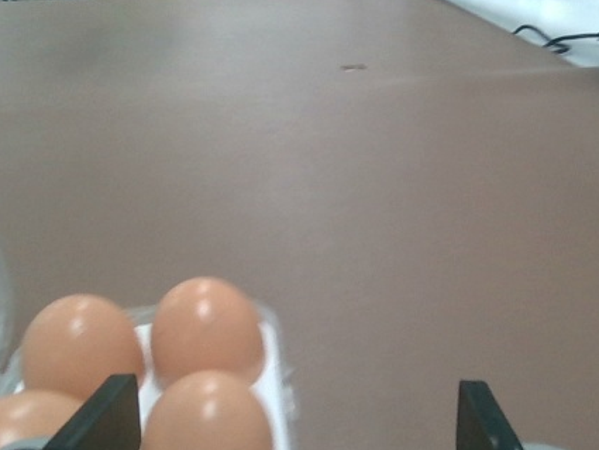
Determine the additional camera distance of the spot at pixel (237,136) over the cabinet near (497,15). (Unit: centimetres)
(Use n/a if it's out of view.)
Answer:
n/a
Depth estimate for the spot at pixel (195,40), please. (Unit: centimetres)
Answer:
82.7
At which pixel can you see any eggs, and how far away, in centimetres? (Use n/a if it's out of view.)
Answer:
(206,440), 15.1 centimetres
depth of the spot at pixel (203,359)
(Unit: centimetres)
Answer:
18.9
